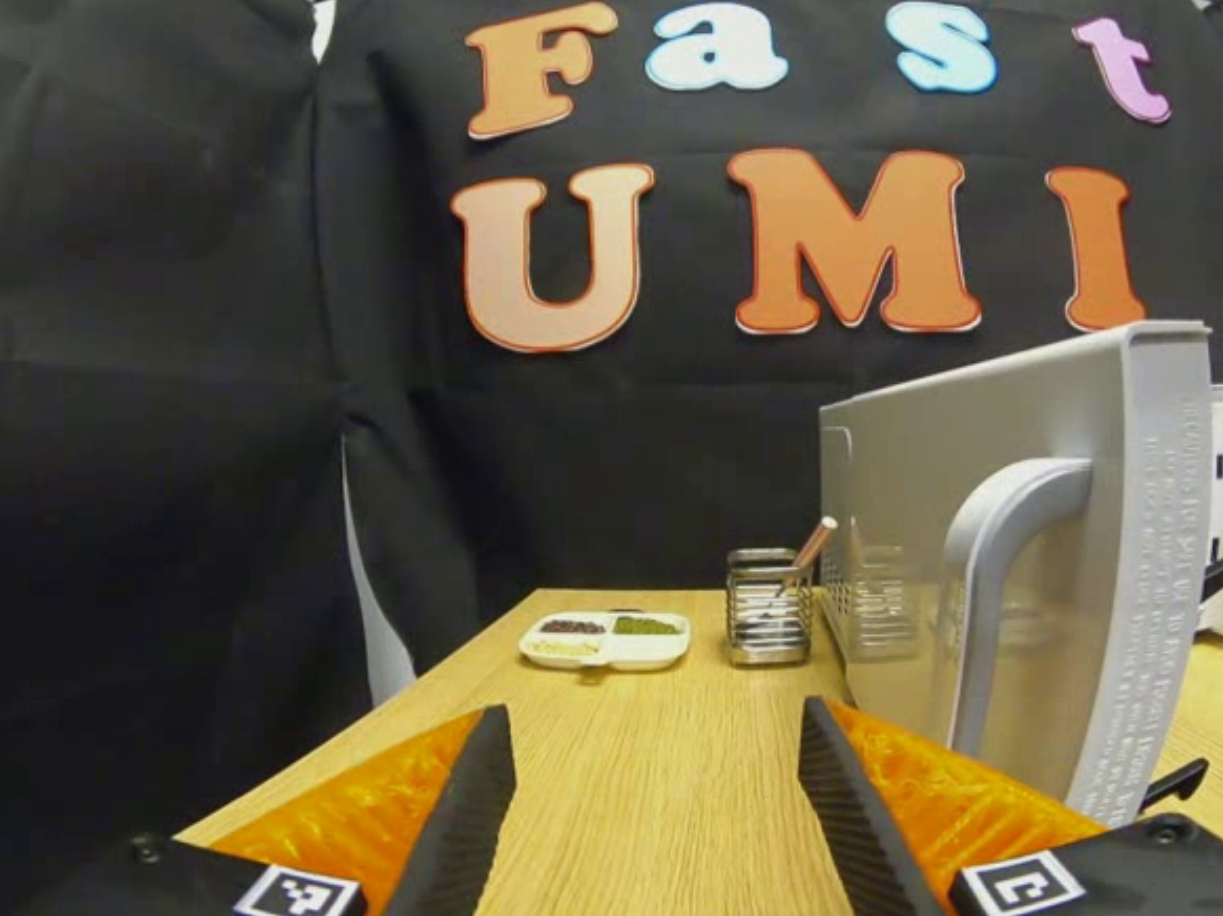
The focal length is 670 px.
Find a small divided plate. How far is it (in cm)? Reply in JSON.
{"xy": [574, 650], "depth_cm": 58.2}
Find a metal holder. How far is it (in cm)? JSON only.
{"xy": [770, 597], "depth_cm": 59.3}
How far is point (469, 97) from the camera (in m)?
1.004
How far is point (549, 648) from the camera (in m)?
0.587
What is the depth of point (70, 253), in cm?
52.0
